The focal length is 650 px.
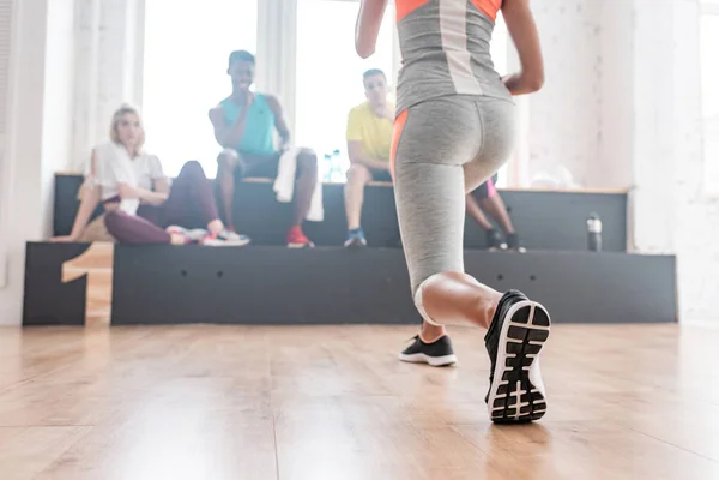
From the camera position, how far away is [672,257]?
352 centimetres

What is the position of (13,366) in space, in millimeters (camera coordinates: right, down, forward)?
(-826, 302, 1547)

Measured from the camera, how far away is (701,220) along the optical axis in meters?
4.35

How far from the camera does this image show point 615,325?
3186mm

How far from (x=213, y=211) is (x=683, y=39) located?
3.25 m

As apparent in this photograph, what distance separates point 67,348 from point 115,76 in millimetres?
2951

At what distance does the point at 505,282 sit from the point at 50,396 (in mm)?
2476

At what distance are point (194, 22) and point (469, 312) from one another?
172 inches

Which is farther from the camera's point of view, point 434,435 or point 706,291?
point 706,291

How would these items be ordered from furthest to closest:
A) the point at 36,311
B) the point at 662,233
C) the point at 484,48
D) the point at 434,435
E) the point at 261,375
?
the point at 662,233, the point at 36,311, the point at 261,375, the point at 484,48, the point at 434,435

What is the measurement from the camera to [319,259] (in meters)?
3.10

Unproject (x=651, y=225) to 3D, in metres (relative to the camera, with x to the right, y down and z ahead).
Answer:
(1.75, -0.09, 3.89)

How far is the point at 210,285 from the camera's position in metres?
3.02

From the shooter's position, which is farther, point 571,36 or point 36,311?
point 571,36

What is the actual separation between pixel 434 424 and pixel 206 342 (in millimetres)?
1374

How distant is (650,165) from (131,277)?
3.05m

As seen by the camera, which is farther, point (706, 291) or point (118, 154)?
point (706, 291)

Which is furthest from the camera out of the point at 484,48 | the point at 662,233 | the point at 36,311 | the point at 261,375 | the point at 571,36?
the point at 571,36

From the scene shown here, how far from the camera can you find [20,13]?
3047 mm

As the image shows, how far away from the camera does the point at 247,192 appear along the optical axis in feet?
11.4

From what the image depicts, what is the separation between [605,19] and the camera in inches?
174

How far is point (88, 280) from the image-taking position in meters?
2.89

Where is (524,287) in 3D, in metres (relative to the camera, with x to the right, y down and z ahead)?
(0.83, 0.24, 3.27)
